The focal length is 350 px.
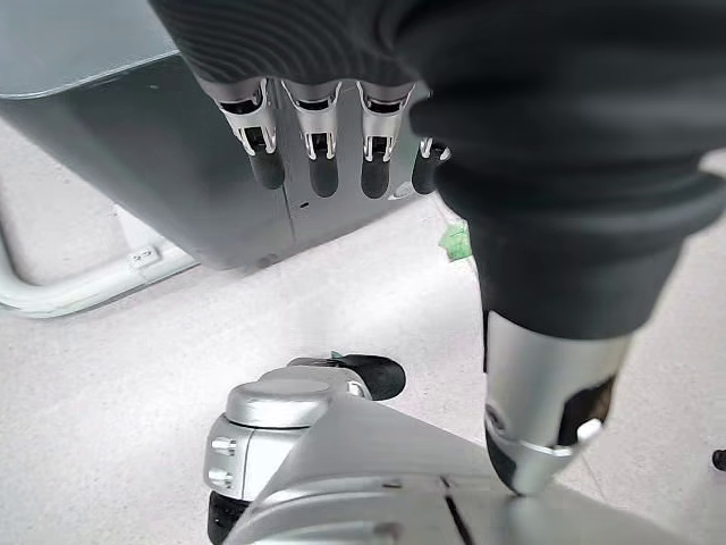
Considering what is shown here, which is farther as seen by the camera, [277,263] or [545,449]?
[277,263]

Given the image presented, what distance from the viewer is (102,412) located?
0.516m

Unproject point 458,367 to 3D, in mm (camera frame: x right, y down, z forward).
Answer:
(144, 121, 580)

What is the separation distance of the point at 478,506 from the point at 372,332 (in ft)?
1.588

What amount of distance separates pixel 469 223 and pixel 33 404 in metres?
0.691

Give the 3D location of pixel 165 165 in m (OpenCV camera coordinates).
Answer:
(-0.145, -0.090, 0.252)

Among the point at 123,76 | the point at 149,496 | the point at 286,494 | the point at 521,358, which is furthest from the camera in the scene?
the point at 149,496

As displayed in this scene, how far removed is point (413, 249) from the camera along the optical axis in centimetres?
61.8

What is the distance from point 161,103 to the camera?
20.5cm

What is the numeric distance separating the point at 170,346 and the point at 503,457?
569 mm

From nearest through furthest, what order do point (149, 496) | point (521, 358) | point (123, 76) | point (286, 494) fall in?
point (521, 358)
point (286, 494)
point (123, 76)
point (149, 496)

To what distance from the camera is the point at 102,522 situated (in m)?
0.490

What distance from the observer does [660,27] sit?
0.128 ft

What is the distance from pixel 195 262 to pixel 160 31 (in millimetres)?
414

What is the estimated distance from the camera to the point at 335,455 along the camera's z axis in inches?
5.35

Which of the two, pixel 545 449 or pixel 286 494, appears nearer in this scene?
pixel 545 449

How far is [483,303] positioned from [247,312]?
54.0 centimetres

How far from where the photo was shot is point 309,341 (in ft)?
1.856

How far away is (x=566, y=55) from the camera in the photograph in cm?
4.2

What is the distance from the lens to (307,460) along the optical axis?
0.451ft

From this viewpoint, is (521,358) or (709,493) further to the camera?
(709,493)

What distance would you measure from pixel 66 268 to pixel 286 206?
14.99 inches

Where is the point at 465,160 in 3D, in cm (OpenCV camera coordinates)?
(1.6, -2.2, 5.9)
